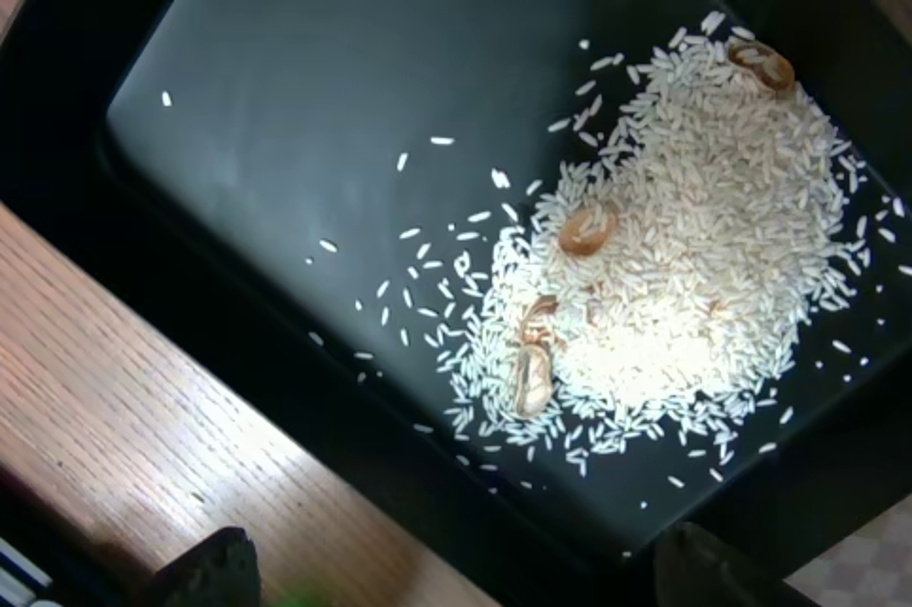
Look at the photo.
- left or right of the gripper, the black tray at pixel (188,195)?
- Left
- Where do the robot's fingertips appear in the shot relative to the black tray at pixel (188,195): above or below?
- Below
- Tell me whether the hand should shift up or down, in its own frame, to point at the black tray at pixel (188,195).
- Up
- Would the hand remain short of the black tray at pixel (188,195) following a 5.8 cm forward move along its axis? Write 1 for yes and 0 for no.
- 1
